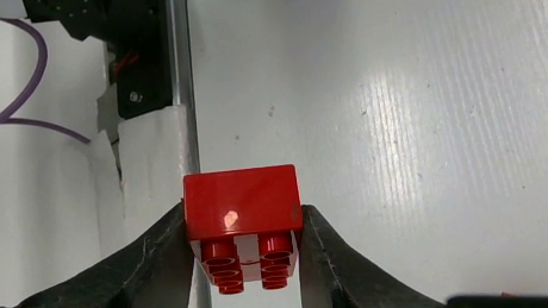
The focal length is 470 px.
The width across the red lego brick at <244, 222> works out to 3.0cm.
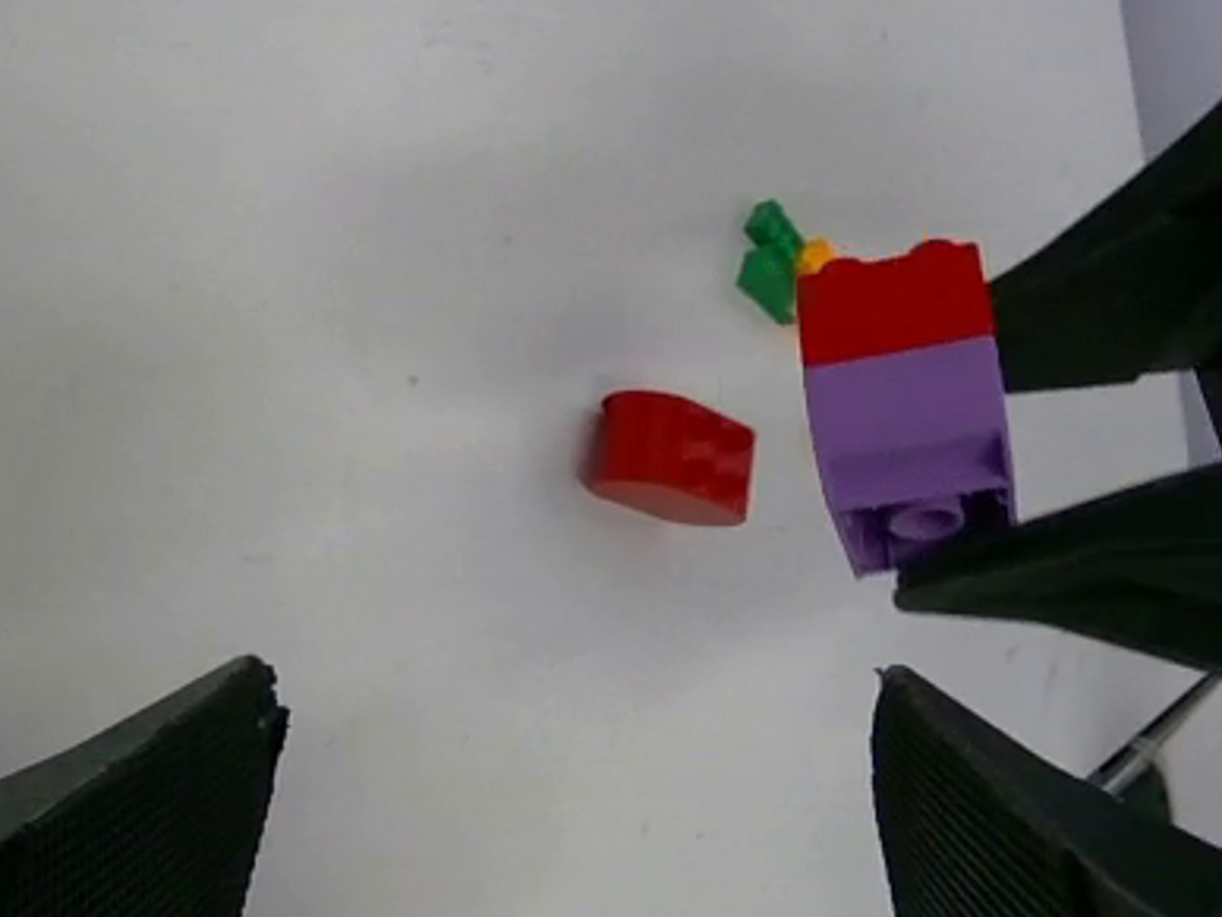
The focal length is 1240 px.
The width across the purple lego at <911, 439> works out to 3.1cm.
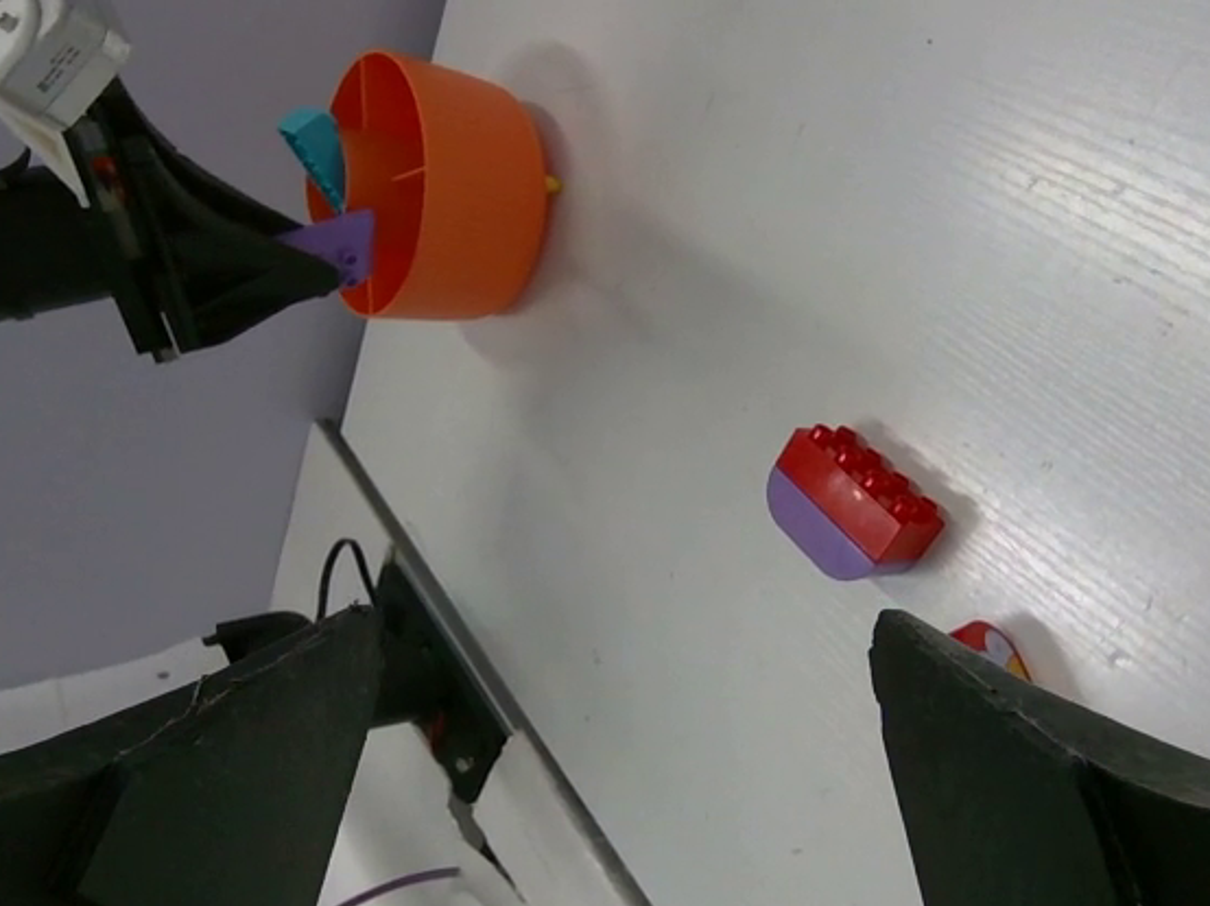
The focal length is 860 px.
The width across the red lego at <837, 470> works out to 3.3cm.
